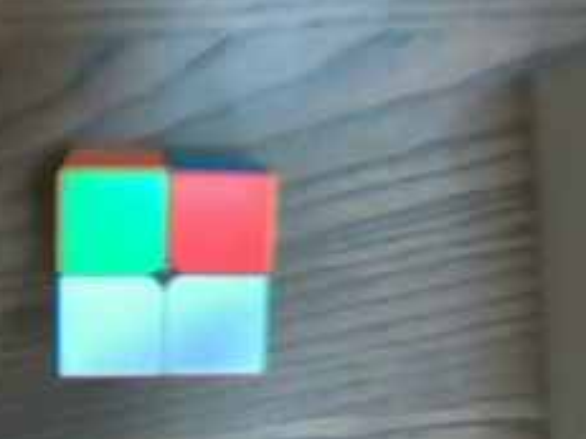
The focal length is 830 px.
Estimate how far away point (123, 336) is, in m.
0.19
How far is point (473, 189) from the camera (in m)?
0.25
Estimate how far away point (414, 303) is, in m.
0.26
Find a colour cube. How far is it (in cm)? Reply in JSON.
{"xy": [166, 211], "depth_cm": 19.2}
